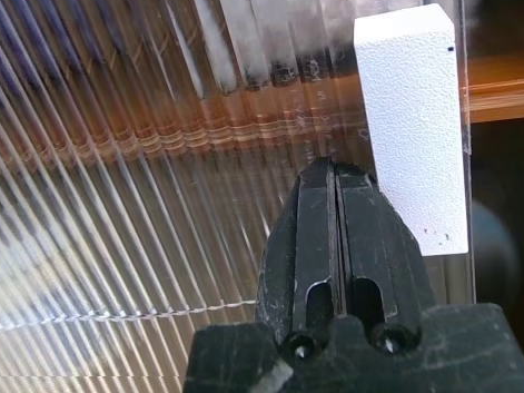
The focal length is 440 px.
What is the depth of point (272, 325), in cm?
6.9
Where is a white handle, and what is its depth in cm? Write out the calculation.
Pixel: (413, 120)
Opposite edges: (369, 134), (460, 127)
Span in pixels = sqrt((460 - 369)^2 + (134 - 127)^2) = 91 px
True span: about 2.0 cm
Depth = focal length * true span / span in pixels = 440 * 2.0 / 91 = 9.7 cm
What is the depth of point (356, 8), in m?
0.108
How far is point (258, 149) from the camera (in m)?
0.135
